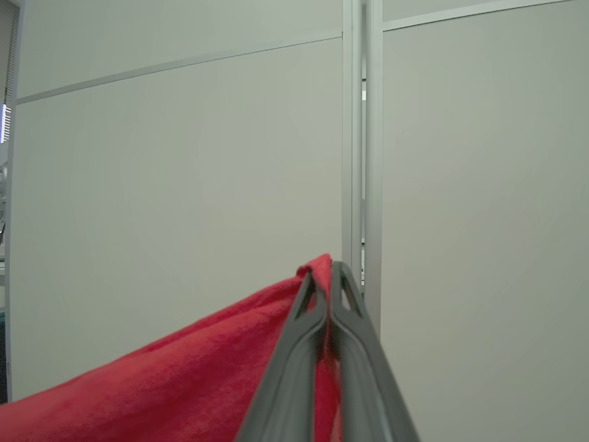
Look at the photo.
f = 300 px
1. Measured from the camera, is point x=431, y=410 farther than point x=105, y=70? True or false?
false
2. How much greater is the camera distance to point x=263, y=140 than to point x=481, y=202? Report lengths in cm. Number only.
18.0
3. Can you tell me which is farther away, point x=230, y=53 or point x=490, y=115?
point x=230, y=53
